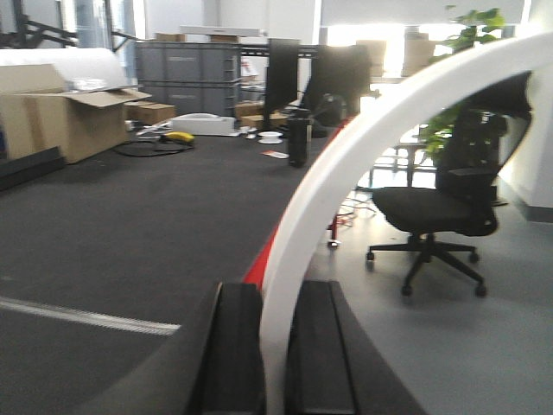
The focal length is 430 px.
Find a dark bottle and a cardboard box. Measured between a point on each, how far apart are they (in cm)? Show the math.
Dark bottle: at (300, 120), depth ≈ 146.6 cm
Cardboard box: at (45, 117), depth ≈ 147.1 cm
Offset across the image ≈ 87.2 cm
Depth offset = 147.1 - 146.6 = 0.5 cm
Straight-line distance = sqrt(offset across the image^2 + depth offset^2) = sqrt(87.2^2 + 0.5^2) = 87.2 cm
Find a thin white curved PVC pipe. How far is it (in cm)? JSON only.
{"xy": [473, 69], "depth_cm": 9.0}
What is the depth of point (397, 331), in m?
1.805
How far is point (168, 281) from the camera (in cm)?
81.9
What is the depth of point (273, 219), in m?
1.110
